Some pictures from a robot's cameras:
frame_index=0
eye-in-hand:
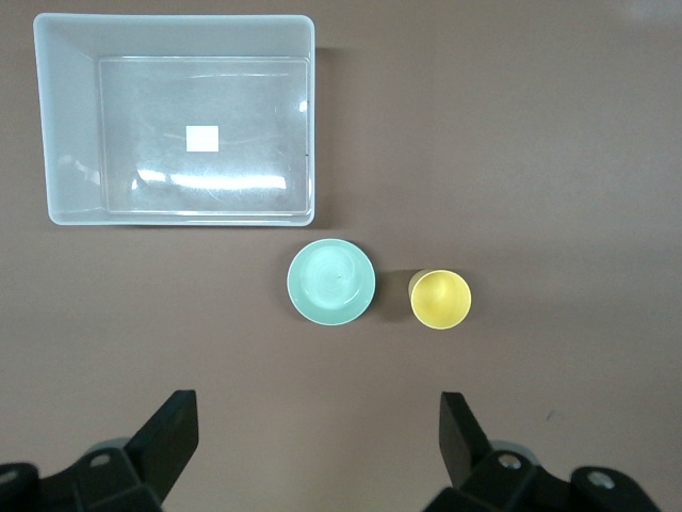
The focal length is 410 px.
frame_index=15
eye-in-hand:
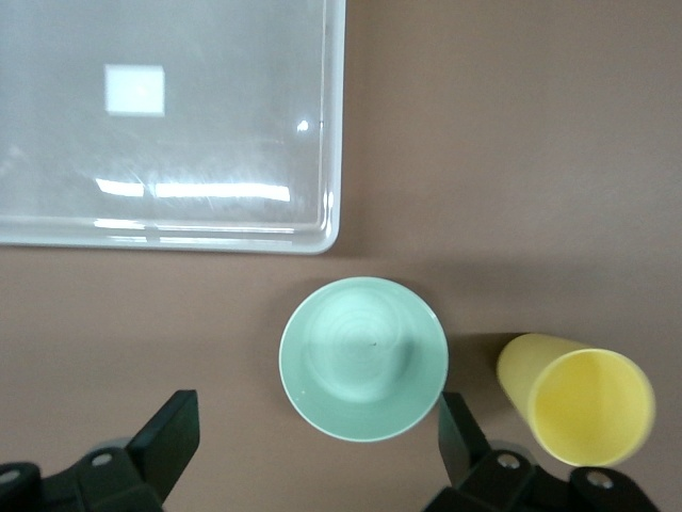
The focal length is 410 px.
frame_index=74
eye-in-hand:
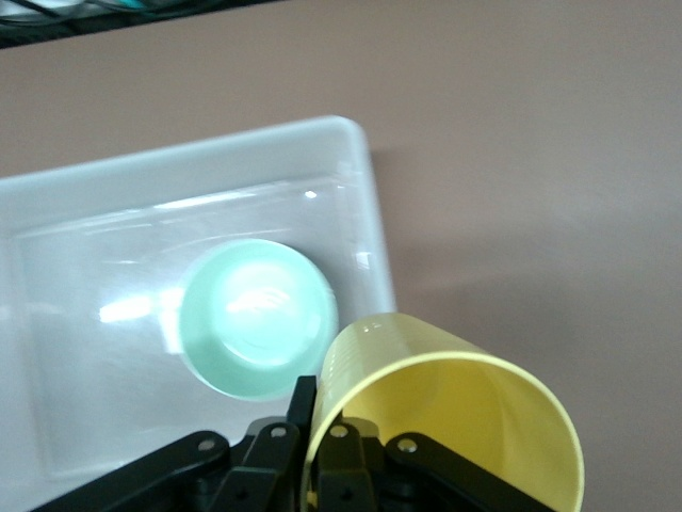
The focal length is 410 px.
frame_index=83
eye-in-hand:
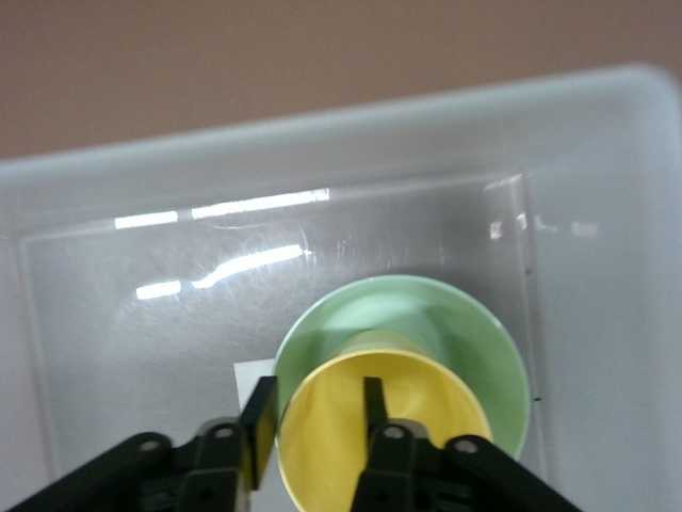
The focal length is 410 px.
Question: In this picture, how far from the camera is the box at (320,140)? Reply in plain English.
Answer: Seen from the camera, the box at (320,140) lies at a depth of 179mm.

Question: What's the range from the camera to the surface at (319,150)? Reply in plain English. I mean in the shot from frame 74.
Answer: The surface at (319,150) lies at roughly 298mm from the camera.

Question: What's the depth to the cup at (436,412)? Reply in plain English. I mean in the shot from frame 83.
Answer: Measured from the camera, the cup at (436,412) is 188mm away.

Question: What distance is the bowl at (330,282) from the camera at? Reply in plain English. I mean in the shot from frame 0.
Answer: Looking through the camera, the bowl at (330,282) is about 600mm away.

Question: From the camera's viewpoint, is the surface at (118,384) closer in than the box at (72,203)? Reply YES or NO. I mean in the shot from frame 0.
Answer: NO

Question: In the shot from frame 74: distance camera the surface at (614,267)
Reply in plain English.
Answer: Looking through the camera, the surface at (614,267) is about 348mm away.

